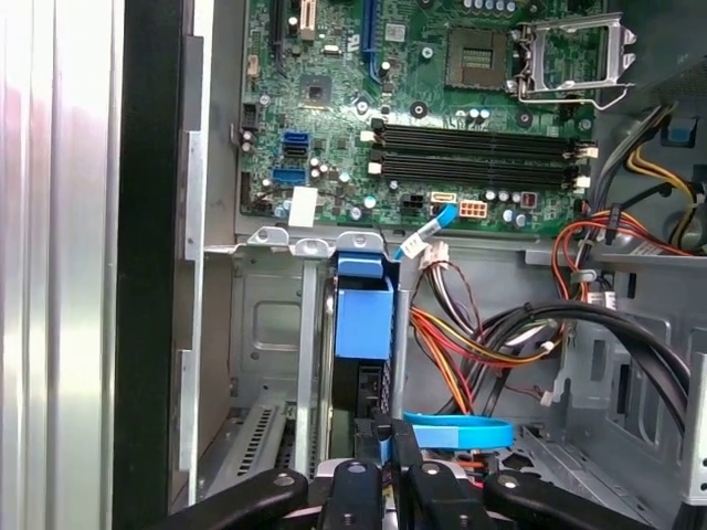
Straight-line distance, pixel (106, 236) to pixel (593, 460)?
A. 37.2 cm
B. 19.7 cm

A.

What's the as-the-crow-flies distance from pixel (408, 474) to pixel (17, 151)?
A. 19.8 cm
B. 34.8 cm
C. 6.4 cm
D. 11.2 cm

B.

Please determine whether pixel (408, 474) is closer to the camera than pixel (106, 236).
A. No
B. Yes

B.

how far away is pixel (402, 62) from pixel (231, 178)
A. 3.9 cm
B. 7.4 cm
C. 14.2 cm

C.

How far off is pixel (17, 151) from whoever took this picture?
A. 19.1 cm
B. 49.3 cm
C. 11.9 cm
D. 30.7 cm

D.

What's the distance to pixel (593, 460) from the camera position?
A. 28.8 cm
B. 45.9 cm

A.

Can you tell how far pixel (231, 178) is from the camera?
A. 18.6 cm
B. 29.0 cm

B.

